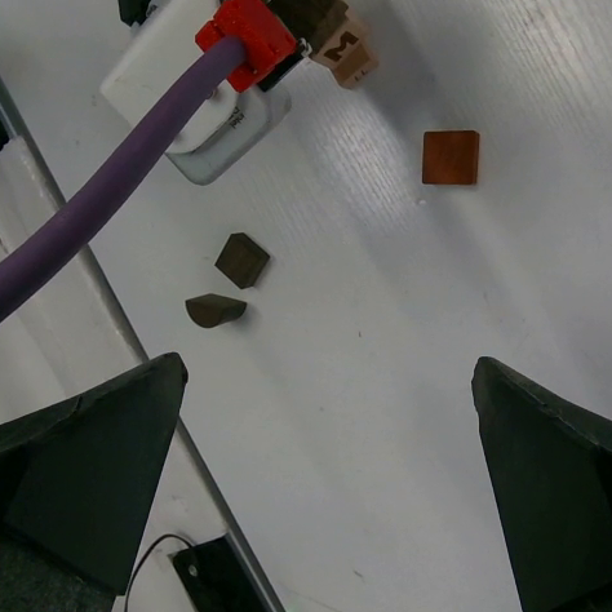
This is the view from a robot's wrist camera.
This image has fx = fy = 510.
Which appears later when sweeping across the photo from left to right, the small dark cube seen at (240, 258) or the reddish-brown square block seen at (451, 156)?
Answer: the reddish-brown square block
After a top-bottom mirror of this image, would the reddish-brown square block seen at (451, 156) sit in the left or right half?
Answer: right
Would nudging the small dark cube seen at (240, 258) a little to the left in the camera's view make the gap between the small dark cube seen at (240, 258) and the gripper larger or smaller?
Answer: larger
Scanning this photo from bottom to top, which do you reach first, the reddish-brown square block seen at (451, 156) or the small dark cube seen at (240, 258)?
Answer: the small dark cube
